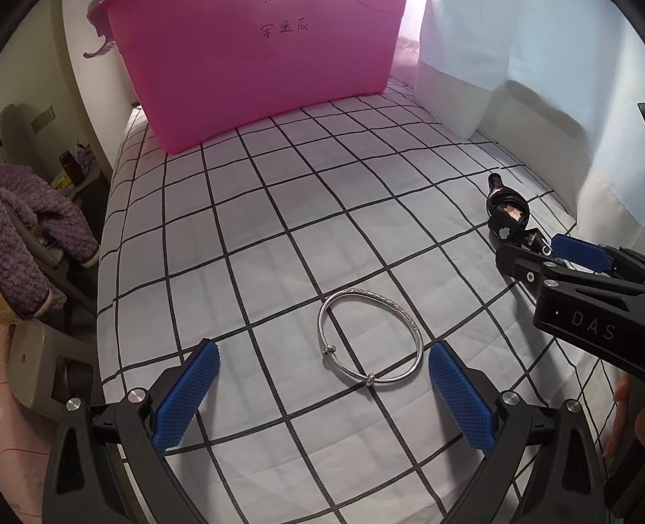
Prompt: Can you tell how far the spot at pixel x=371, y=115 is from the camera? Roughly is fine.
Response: Approx. 26 cm

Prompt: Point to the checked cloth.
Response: x=248, y=248

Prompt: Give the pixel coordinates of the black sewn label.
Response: I don't see the black sewn label anywhere in the frame.

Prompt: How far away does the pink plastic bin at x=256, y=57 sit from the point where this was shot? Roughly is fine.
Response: Approx. 18 cm

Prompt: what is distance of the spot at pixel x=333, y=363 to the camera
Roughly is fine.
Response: Approx. 11 cm

